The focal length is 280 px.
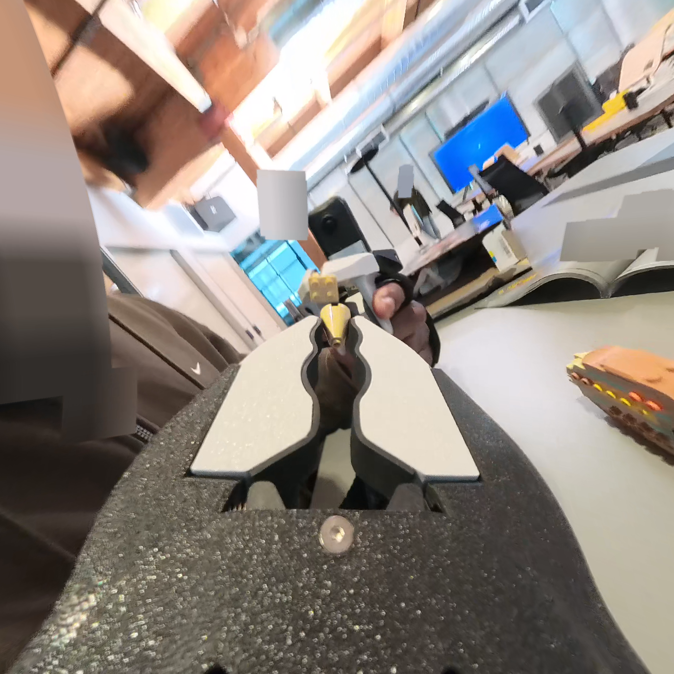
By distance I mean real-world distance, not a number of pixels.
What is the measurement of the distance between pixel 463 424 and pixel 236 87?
3.74 metres

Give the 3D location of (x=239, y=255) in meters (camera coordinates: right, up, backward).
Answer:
(-1.712, 1.423, -4.952)

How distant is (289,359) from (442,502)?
0.06 m

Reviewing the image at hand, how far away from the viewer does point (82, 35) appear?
1.73 meters

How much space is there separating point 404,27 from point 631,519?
5977mm

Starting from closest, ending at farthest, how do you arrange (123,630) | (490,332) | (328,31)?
(123,630)
(490,332)
(328,31)

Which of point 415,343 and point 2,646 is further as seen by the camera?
point 415,343

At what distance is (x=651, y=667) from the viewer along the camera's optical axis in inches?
3.53

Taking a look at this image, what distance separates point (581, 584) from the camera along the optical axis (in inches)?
1.90

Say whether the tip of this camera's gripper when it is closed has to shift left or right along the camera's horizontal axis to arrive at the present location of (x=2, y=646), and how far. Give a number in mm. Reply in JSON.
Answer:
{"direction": "left", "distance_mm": 137}

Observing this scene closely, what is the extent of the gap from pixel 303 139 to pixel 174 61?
94.35 inches

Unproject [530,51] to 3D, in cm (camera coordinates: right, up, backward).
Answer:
(327.5, 482.2, -477.5)

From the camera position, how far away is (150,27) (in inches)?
88.57

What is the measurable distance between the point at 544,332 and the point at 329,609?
0.30 m

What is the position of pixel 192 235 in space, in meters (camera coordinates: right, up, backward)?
(-1.931, 1.357, -3.789)

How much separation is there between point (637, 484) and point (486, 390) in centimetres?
12.3

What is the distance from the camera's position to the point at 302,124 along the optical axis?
478.0 cm

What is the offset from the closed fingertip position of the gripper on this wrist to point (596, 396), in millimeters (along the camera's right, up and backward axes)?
(146, -42, -15)

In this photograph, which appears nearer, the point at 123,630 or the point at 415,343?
the point at 123,630

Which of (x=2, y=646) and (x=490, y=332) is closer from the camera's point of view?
(x=2, y=646)

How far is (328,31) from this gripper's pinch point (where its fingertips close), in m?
3.35

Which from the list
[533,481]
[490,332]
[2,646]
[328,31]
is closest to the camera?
[533,481]

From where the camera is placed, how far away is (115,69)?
231.2 cm

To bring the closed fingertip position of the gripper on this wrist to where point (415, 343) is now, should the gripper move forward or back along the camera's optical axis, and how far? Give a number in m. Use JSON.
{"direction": "forward", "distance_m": 0.089}

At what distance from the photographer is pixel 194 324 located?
38.4cm

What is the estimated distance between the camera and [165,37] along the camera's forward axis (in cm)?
239.2

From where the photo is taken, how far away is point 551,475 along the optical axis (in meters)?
0.16
